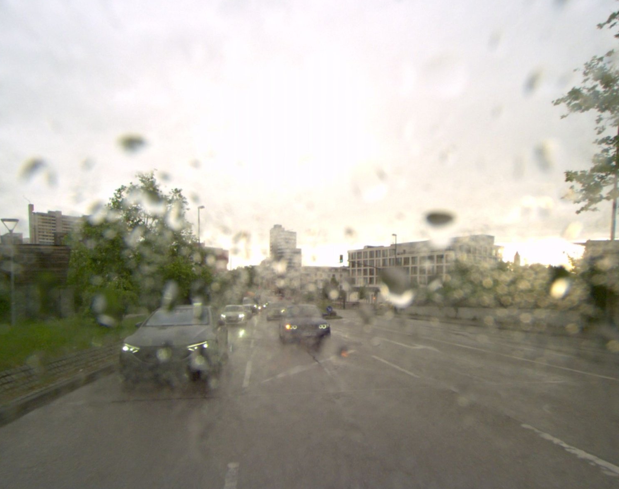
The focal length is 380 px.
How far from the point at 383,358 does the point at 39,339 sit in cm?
903

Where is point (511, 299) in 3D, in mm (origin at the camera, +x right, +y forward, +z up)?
(12993, 24348, -3656)

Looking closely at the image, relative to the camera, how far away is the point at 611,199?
14.2m

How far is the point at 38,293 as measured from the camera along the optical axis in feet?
110

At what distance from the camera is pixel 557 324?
2010 cm

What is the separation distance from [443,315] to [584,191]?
20646 millimetres

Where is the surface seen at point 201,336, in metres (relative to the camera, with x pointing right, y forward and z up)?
(-2.33, 7.83, -1.98)

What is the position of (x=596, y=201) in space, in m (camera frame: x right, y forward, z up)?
(10.36, 14.34, 1.43)

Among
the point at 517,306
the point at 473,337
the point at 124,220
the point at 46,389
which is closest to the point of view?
the point at 46,389

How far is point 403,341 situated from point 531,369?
609 centimetres

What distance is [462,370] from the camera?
822 centimetres

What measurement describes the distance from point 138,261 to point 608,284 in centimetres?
3550

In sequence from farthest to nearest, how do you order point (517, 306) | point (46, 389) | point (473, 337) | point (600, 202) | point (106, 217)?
point (106, 217)
point (517, 306)
point (473, 337)
point (600, 202)
point (46, 389)

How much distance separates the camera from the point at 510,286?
2638 centimetres

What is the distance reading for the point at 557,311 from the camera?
795 inches

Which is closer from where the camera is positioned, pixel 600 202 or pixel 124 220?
pixel 600 202

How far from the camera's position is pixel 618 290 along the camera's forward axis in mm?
19178

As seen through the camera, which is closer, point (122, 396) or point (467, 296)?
point (122, 396)

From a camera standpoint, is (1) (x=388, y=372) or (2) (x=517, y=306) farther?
(2) (x=517, y=306)

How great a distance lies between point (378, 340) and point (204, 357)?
9.21m

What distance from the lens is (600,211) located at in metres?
14.2

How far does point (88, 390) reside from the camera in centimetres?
689

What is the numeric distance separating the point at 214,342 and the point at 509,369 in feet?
21.7
